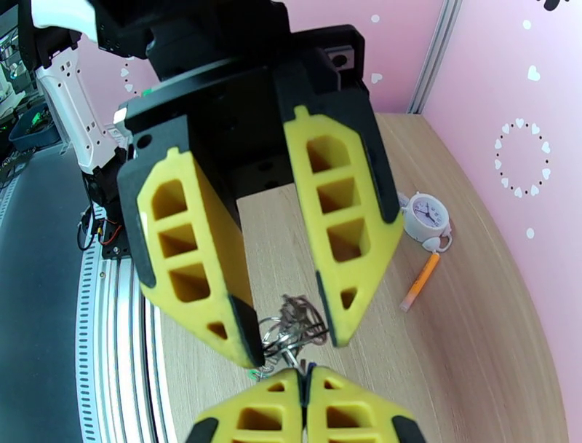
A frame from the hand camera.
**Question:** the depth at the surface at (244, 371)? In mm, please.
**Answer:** 384 mm.

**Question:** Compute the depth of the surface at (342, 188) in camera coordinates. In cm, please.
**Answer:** 8.6 cm.

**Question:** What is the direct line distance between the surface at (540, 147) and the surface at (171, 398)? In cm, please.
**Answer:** 78.6 cm.

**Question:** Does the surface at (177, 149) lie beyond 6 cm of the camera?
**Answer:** Yes.

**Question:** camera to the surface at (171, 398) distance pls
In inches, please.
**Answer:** 13.5 in.

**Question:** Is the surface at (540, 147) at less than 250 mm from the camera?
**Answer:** No.

